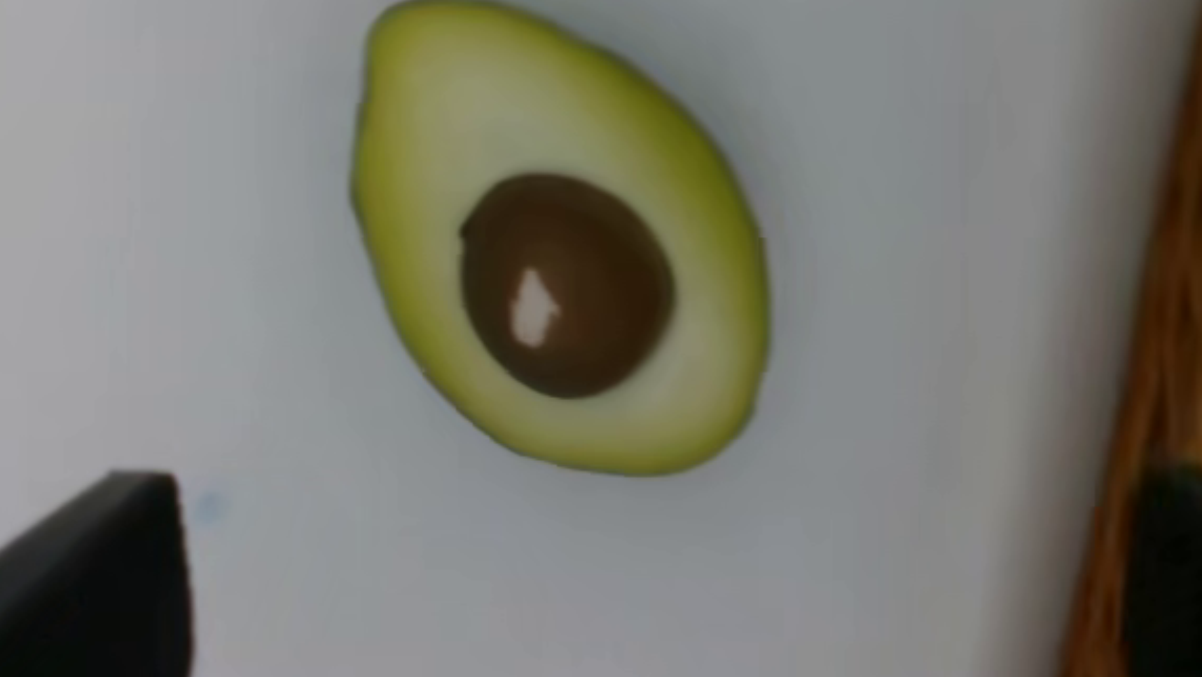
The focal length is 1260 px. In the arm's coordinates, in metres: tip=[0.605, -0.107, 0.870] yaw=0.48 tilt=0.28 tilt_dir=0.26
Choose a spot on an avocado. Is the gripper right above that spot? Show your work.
Avocado: at (562, 234)
Spot straight below the gripper: (493, 155)
Gap right in the image ≈ 0.008 m
Gap up in the image ≈ -0.010 m
Image right, in the arm's axes = (cos(yaw), sin(yaw)) = (cos(0.48), sin(0.48)) = (0.887, 0.462)
Image up, in the arm's axes = (-sin(yaw), cos(yaw)) = (-0.462, 0.887)
Move = gap right × image right + gap up × image up = 0.008 × (0.887, 0.462) + (-0.010) × (-0.462, 0.887) = (0.012, -0.005) m
New position = tip + move = (0.605, -0.107) + (0.012, -0.005) = (0.617, -0.112) m
Length of the move = √(0.012² + (-0.005)²) = 0.013 m
Lined up (within 0.02 m)? 0.013 < 0.02, so yes
